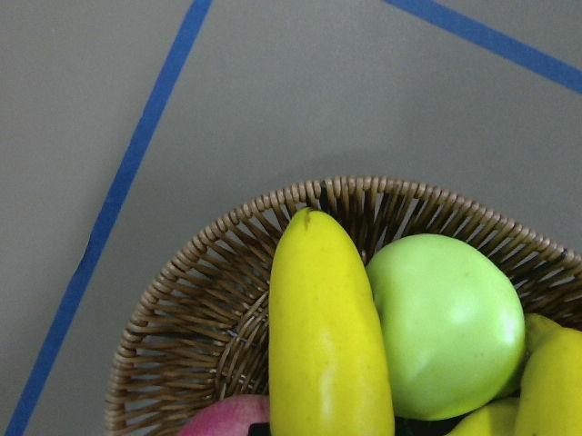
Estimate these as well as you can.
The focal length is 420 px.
Judging by depth only, is pixel 276,351 nearer to the viewer than pixel 167,399? Write 1 for yes and 0 for no.

1

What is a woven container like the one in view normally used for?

Holding or carrying things

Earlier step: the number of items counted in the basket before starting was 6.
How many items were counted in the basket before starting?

6 items

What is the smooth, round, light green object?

It looks like a green apple, possibly a toy one.

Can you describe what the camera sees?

A brown wicker basket holds several fruit-like items, including a long yellow one, a round green one and a pinkish-red one. It sits on a plain grey surface marked with strips of blue tape or paint.

